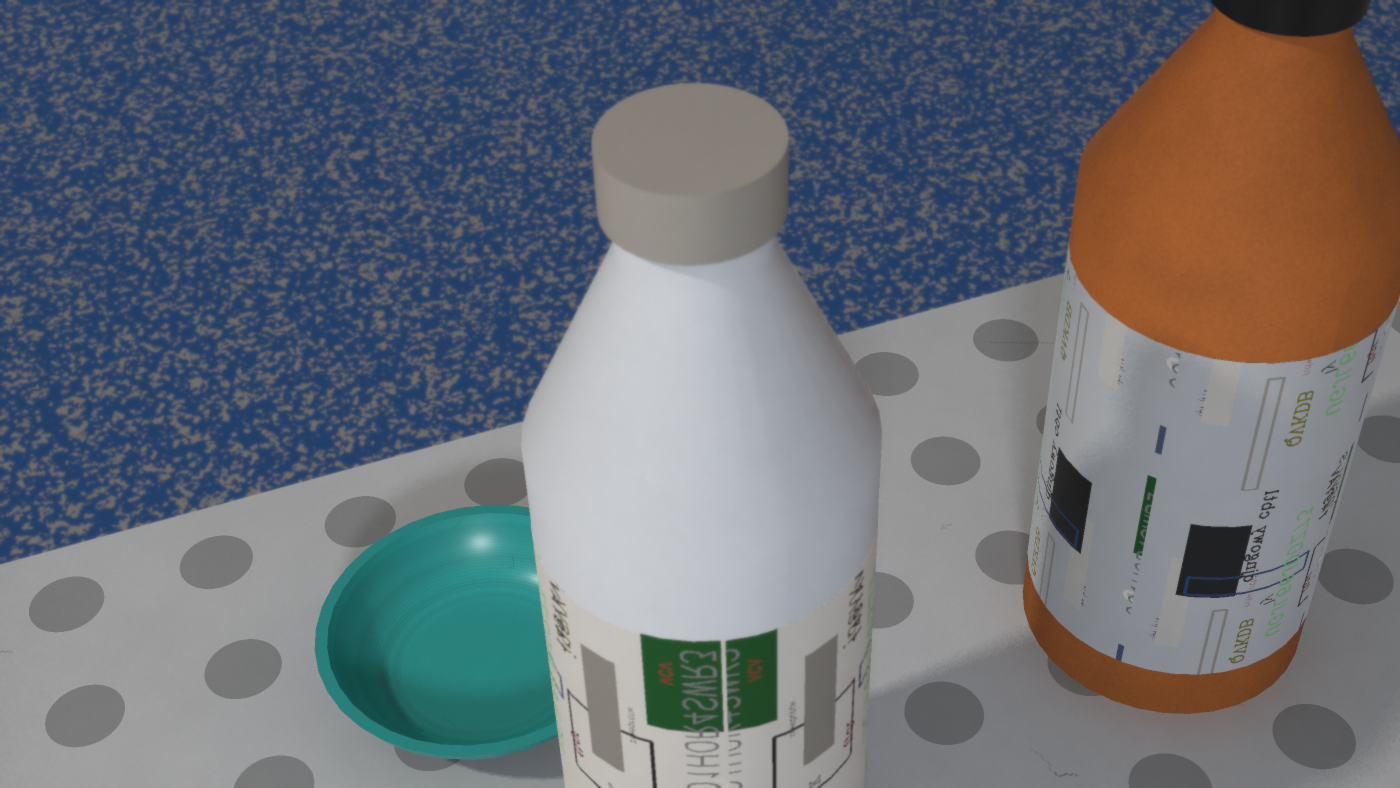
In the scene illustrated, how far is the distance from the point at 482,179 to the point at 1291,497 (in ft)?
5.768

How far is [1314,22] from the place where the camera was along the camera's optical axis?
341 mm

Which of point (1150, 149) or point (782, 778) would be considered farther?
point (1150, 149)

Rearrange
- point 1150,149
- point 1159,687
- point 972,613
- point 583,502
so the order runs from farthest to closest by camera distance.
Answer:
1. point 972,613
2. point 1159,687
3. point 1150,149
4. point 583,502

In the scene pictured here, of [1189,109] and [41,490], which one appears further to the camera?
[41,490]

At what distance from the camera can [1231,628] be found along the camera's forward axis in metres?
0.426

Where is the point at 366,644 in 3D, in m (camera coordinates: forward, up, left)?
(0.459, -0.062, 0.082)

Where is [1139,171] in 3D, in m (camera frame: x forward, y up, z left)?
(0.369, 0.044, -0.087)

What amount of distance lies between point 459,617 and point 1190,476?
18.6 cm

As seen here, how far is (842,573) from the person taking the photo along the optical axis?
12.52 inches

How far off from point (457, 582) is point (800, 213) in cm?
158.6

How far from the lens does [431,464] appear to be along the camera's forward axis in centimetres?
51.8

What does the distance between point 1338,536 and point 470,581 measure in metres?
0.227

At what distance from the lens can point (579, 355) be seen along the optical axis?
30.2cm

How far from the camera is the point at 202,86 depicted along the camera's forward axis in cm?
225.7

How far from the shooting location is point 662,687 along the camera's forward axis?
32.3 centimetres

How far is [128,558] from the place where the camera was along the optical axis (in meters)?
0.495

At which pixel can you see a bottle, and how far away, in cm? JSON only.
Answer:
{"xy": [703, 475], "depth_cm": 29.5}
